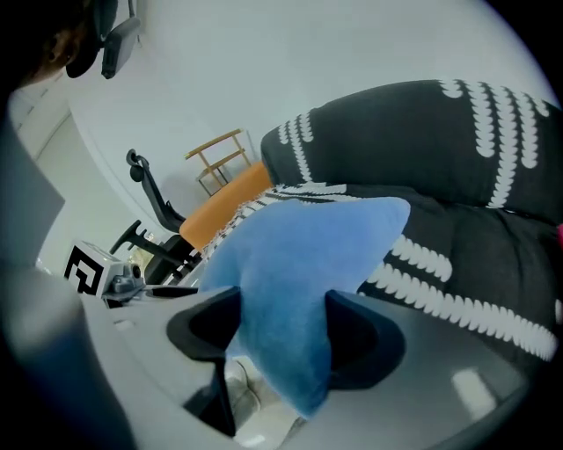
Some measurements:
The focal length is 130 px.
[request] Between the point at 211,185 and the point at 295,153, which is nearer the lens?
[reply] the point at 295,153
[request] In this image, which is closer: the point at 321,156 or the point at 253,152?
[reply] the point at 321,156
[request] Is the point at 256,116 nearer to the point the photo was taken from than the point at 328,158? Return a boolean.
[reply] false
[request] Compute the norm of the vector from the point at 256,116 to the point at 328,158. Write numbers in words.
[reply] nineteen inches
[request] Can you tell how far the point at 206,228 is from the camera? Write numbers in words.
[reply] twenty-two inches
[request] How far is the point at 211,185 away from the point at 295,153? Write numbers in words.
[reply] forty inches
